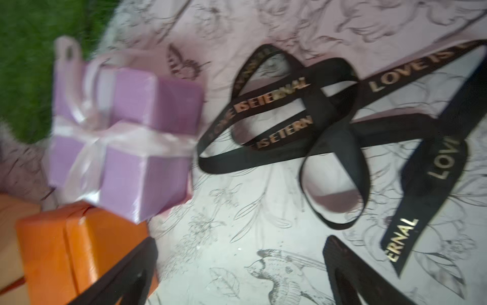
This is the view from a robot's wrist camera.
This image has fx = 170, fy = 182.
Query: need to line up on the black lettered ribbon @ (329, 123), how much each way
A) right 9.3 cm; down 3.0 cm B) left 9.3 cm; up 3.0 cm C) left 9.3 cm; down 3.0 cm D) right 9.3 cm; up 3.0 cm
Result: D)
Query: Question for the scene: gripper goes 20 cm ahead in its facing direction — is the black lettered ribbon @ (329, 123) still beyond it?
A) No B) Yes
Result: A)
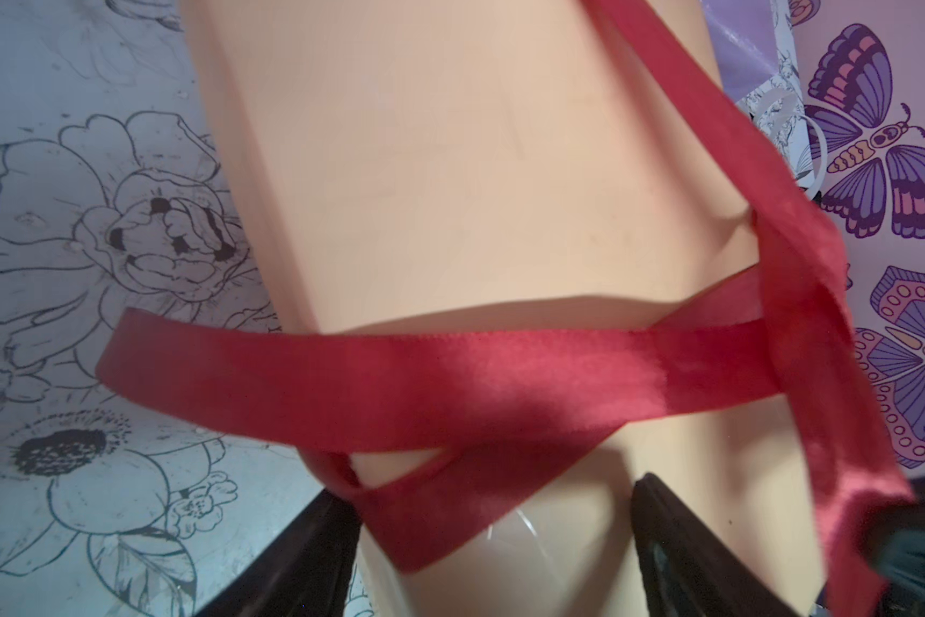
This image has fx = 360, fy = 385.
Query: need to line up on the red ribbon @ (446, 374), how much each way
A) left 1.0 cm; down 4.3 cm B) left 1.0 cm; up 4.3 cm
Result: B)
